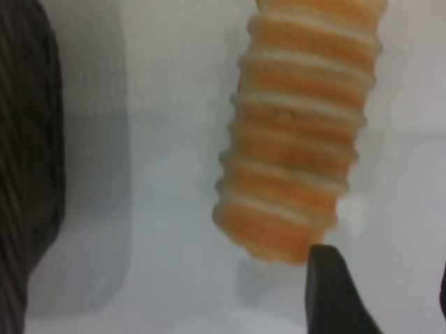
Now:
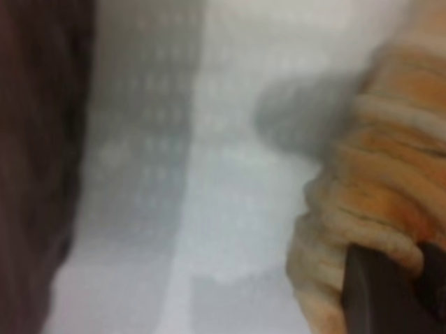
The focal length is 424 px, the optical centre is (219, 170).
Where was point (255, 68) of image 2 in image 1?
[159, 83]
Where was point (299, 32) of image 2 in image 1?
[181, 55]
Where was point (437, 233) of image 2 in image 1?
[260, 149]
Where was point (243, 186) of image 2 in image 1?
[167, 160]
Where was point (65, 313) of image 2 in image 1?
[68, 273]
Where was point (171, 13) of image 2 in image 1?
[100, 61]
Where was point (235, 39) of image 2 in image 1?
[142, 68]
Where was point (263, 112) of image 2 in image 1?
[170, 110]
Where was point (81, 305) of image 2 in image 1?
[78, 265]
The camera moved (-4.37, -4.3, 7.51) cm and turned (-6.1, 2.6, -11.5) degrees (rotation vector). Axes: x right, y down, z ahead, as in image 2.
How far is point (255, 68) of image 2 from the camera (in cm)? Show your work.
Match in image 1: (159, 83)
Lens distortion: small
Corrected for the turn = (159, 83) rotated by (6.1, -2.6, 11.5) degrees = (161, 22)
Parallax in x = 161 - 255 = -94 px
Pixels from centre = 161 - 219 = -58 px
Depth = (focal length * move right - pixels from centre * move ahead) / parallax = (424 * (-4.37) - (-58) * 7.51) / (-94) = (-1852.88 - (-435.58)) / (-94) = -1417.3 / (-94) = 15.1 cm
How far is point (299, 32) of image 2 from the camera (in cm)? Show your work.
Match in image 1: (181, 55)
Lens distortion: small
Corrected for the turn = (181, 55) rotated by (6.1, -2.6, 11.5) degrees = (189, -3)
Parallax in x = 189 - 299 = -110 px
Pixels from centre = 189 - 219 = -30 px
Depth = (focal length * move right - pixels from centre * move ahead) / parallax = (424 * (-4.37) - (-30) * 7.51) / (-110) = (-1852.88 - (-225.3)) / (-110) = -1627.58 / (-110) = 14.8 cm
